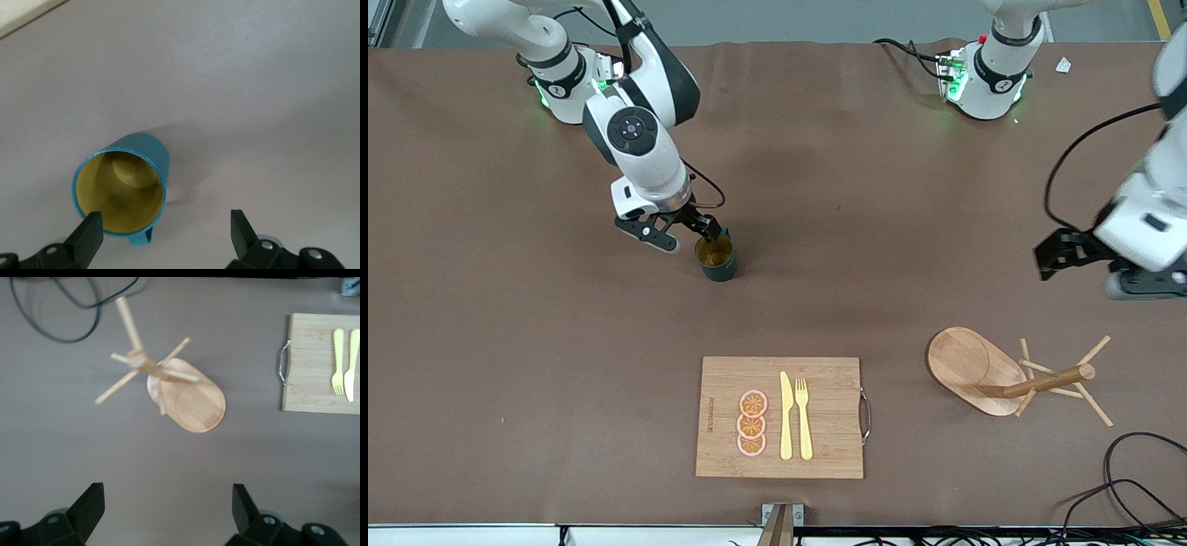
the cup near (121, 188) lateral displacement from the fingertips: 6 cm left.
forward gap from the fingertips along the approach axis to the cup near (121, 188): 10 cm.
